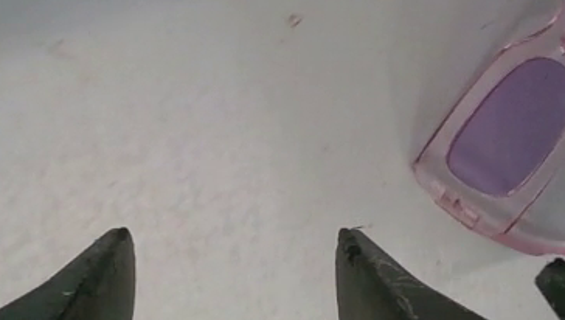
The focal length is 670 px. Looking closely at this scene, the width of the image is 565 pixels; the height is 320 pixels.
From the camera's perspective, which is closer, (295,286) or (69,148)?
(69,148)

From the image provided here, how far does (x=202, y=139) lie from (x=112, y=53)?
0.04 metres

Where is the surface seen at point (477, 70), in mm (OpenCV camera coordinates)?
(70, -32, 245)

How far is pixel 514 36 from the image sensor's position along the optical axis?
0.807ft

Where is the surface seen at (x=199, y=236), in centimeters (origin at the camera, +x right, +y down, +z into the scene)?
(-2.8, 2.6, 22.2)

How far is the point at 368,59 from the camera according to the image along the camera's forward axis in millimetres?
223

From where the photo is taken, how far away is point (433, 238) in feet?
0.89

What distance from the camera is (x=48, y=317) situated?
91mm

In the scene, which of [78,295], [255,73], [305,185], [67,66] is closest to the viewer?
[78,295]

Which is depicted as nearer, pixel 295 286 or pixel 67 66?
pixel 67 66

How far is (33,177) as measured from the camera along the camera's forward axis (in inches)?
7.44

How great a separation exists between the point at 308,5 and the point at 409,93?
5.3 centimetres

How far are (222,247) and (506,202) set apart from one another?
125 mm

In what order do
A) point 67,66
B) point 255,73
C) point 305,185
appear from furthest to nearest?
point 305,185, point 255,73, point 67,66

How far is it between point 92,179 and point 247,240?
6.0 cm

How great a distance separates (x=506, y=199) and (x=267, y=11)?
5.47 inches

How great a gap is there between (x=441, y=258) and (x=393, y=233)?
3.1 centimetres

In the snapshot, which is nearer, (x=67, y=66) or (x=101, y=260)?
(x=101, y=260)

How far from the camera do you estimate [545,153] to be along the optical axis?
0.913 ft

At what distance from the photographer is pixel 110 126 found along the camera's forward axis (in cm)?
19.3

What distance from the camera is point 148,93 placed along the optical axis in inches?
7.65

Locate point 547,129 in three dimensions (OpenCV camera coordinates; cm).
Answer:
(10.5, -1.2, 27.4)

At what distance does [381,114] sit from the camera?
0.767 ft
